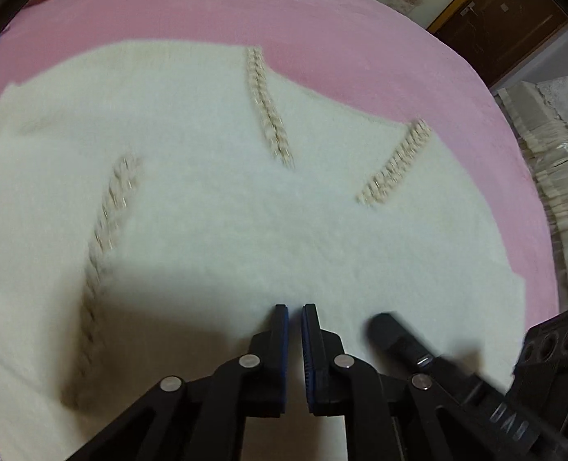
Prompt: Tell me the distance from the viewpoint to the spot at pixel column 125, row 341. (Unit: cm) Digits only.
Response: 9.4

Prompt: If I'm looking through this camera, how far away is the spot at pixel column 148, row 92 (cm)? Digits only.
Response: 12.6

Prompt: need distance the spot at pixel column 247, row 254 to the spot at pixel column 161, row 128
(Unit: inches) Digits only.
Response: 3.4

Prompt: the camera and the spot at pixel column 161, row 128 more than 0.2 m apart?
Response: No.

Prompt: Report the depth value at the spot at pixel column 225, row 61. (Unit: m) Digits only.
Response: 0.157

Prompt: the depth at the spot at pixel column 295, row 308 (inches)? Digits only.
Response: 4.6

